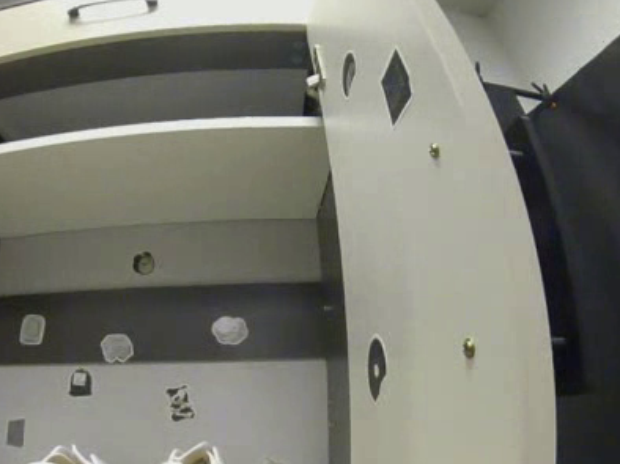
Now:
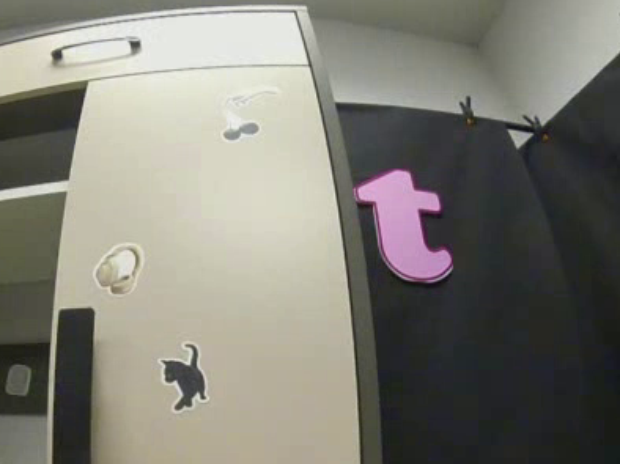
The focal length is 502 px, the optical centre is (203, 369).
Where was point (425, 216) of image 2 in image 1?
hidden
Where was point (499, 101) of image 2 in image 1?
[508, 68]
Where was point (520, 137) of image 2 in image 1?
[528, 104]
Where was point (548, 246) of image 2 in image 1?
[558, 213]
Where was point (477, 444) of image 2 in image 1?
hidden
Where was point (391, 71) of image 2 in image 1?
hidden
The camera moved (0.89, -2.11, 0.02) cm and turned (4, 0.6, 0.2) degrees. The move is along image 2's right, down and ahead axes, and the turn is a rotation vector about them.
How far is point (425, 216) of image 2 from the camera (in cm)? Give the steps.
Same point in image 1: hidden, so can't triangulate
Depth ≈ 89.9 cm
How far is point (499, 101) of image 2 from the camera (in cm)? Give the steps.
Same point in image 1: (508, 68)
Lens distortion: too large to triangulate
Depth ≈ 145.7 cm
